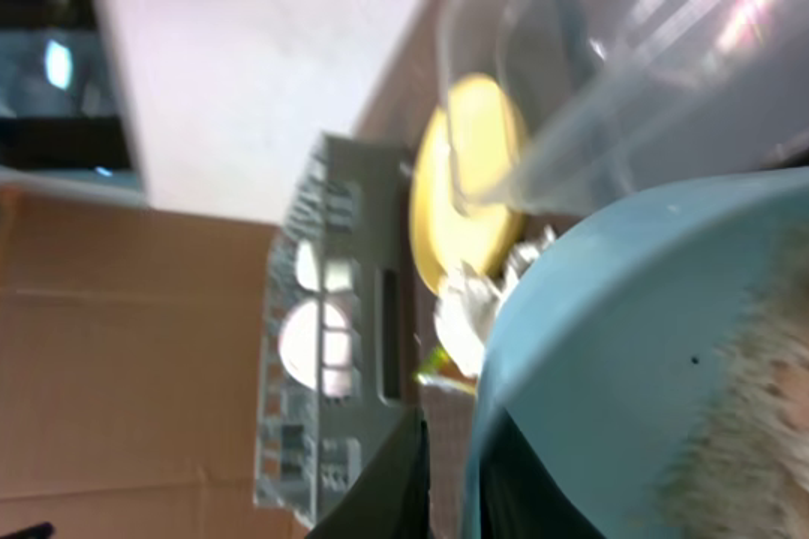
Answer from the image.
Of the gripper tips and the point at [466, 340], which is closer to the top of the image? the point at [466, 340]
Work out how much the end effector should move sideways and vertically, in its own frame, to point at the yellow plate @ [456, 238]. 9 millimetres to the right, then 88 millimetres down
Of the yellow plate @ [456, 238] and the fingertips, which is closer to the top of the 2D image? the yellow plate @ [456, 238]
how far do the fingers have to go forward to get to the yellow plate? 340 millimetres
